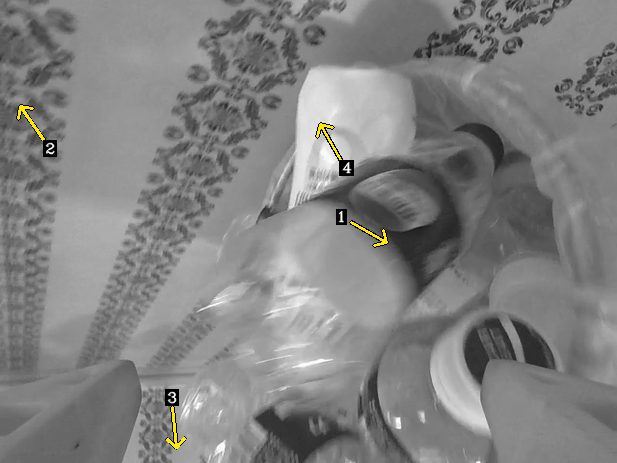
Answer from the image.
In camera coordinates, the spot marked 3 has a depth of 0.832 meters.
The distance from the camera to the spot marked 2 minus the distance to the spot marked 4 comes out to 0.041 meters.
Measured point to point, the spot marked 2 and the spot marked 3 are 0.807 meters apart.
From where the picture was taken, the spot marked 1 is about 0.152 meters away.
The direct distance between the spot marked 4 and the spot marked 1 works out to 0.094 meters.
